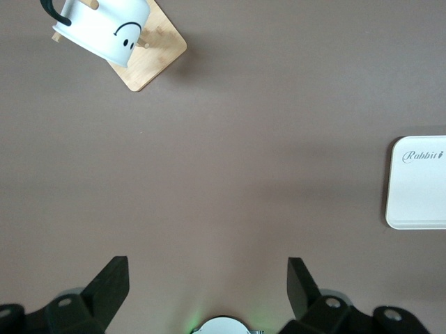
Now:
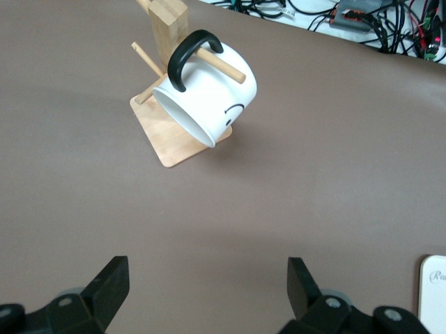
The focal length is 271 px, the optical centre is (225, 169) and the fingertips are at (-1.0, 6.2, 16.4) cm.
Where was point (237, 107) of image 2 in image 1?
[128, 26]
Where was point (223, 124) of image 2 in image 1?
[120, 45]
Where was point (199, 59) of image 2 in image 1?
out of view
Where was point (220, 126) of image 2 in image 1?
[118, 48]
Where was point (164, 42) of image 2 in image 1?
out of view
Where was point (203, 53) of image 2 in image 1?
out of view
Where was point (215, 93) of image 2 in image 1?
[97, 19]
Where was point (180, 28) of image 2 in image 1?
out of view
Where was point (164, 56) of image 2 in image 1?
out of view
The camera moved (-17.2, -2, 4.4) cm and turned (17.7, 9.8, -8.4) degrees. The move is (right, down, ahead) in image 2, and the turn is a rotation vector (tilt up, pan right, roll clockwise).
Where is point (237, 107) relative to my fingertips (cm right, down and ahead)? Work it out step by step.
Match in image 1: (128, 26)
Lens distortion: small
With the camera's turn undone = (128, 26) rotated by (-17.7, -9.8, 8.4) degrees = (102, 100)
Parallax in x = 102 - 237 = -135 px
Pixels from centre = 102 - 225 = -123 px
Depth = (focal length * move right - pixels from centre * move ahead) / parallax = (271 * (-17.2) - (-123) * 4.4) / (-135) = (-4661.2 - (-541.2)) / (-135) = -4120 / (-135) = 30.5 cm
Right of the camera = (x - centre x) * depth / focal length = (237 - 225) * 30.5 / 271 = 1.4 cm
Down from the camera = (y - centre y) * depth / focal length = (107 - 169) * 30.5 / 271 = -7.0 cm
From the fingertips = (right, down, depth) - fingertips = (1.4, -7.0, 30.5) - (-1.0, 6.2, 16.4) = (2.4, -13.2, 14.1) cm
Would closing now pinch that exact spot? no
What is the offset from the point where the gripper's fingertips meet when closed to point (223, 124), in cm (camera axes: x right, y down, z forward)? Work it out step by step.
Match in image 1: (120, 45)
Lens distortion: small
With the camera's turn undone = (120, 45) rotated by (-17.7, -9.8, 8.4) degrees = (89, 114)
Parallax in x = 89 - 223 = -134 px
Pixels from centre = 89 - 225 = -136 px
Depth = (focal length * move right - pixels from centre * move ahead) / parallax = (271 * (-17.2) - (-136) * 4.4) / (-134) = (-4661.2 - (-598.4)) / (-134) = -4062.8 / (-134) = 30.3 cm
Right of the camera = (x - centre x) * depth / focal length = (223 - 225) * 30.3 / 271 = -0.2 cm
Down from the camera = (y - centre y) * depth / focal length = (124 - 169) * 30.3 / 271 = -5.0 cm
From the fingertips = (right, down, depth) - fingertips = (-0.2, -5.0, 30.3) - (-1.0, 6.2, 16.4) = (0.8, -11.2, 13.9) cm
Would closing now pinch that exact spot? no
